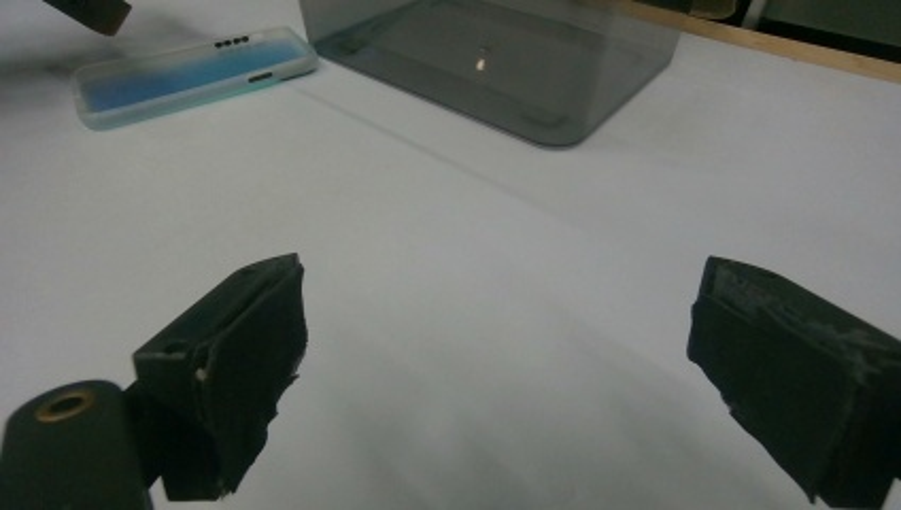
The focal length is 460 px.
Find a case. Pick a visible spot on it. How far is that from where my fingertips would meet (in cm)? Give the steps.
Where the fingertips would meet: at (486, 281), depth ≈ 11.2 cm
Case: at (198, 73), depth ≈ 31.7 cm
Forward = object depth - fingertip depth = 31.7 - 11.2 = 20.5 cm
Right of the fingertips ≈ -18.2 cm
Down from the fingertips ≈ -13.2 cm
Straight-line distance = sqrt(forward^2 + right^2 + down^2) = sqrt(20.5^2 + (-18.2)^2 + (-13.2)^2) = 30.4 cm
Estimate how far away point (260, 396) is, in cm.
7.4
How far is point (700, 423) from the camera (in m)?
0.150
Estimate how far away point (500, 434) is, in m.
0.149
